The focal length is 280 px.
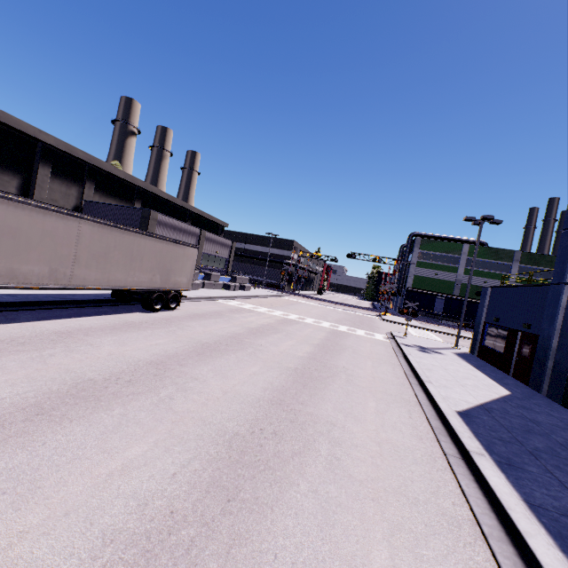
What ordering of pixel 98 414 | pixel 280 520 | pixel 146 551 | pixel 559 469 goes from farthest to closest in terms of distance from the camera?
pixel 559 469
pixel 98 414
pixel 280 520
pixel 146 551

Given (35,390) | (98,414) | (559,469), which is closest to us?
(98,414)

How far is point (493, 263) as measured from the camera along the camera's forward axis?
50.2 m

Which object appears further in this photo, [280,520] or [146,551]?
[280,520]

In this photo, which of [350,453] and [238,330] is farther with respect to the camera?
[238,330]

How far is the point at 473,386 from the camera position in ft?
37.6

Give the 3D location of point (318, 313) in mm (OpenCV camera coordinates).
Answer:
(3634, 3162, 30203)

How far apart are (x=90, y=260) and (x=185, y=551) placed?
35.7ft

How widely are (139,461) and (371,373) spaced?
30.4 feet

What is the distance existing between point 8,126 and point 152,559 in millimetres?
29693

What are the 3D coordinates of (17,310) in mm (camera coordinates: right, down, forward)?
(-10051, 987, 10703)

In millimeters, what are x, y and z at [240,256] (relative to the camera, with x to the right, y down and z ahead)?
(-9615, -6119, 62156)

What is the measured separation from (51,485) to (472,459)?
720cm

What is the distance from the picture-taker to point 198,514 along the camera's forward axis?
361cm

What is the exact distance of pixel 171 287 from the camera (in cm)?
1591

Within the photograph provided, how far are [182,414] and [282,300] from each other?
107 ft

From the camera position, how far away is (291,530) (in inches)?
143

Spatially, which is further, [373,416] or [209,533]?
[373,416]

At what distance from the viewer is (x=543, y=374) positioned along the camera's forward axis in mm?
12406

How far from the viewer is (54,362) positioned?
23.2 ft

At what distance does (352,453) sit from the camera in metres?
5.60

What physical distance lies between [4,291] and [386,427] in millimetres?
15852

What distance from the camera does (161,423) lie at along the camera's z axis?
5.38 meters
